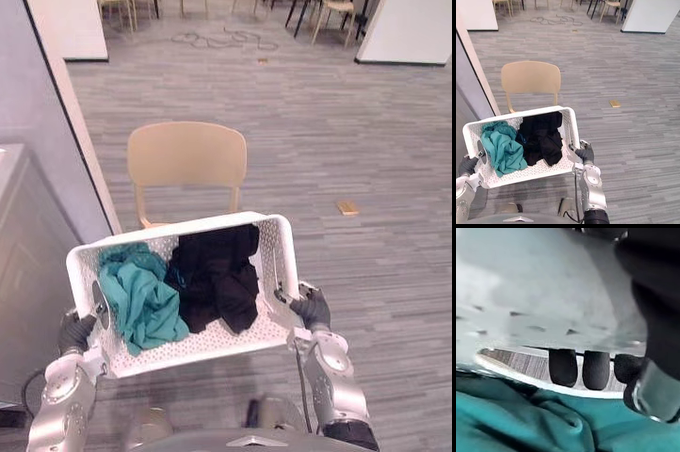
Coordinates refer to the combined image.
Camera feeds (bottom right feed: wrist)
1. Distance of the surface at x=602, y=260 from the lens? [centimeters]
I'd estimate 7 centimeters.
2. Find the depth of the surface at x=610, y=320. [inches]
3 inches.
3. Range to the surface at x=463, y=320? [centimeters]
Maybe 9 centimeters.
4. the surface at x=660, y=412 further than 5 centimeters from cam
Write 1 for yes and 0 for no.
1
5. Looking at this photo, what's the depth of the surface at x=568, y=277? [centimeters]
Depth: 7 centimeters.
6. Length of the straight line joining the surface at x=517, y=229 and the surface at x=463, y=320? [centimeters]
About 4 centimeters apart.
